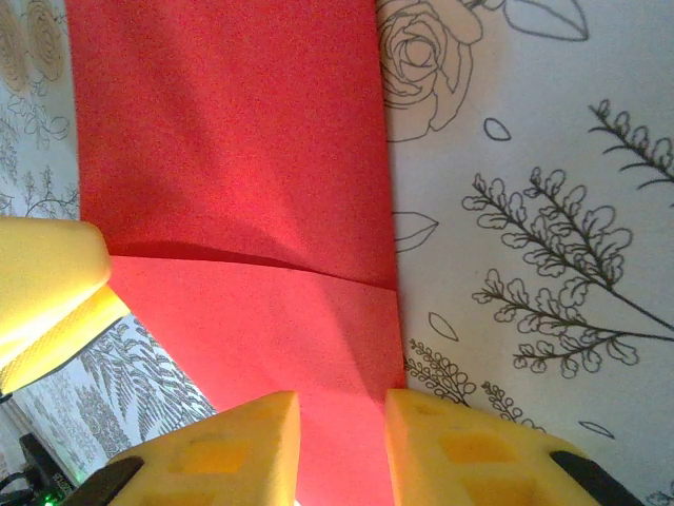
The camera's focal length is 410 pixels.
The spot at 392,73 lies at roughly 7.1 cm from the camera.
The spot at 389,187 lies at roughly 7.7 cm from the camera.
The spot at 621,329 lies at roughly 6.0 cm from the camera.
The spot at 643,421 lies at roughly 6.2 cm from the camera.
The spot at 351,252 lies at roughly 8.4 cm from the camera.
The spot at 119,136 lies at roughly 11.8 cm from the camera.
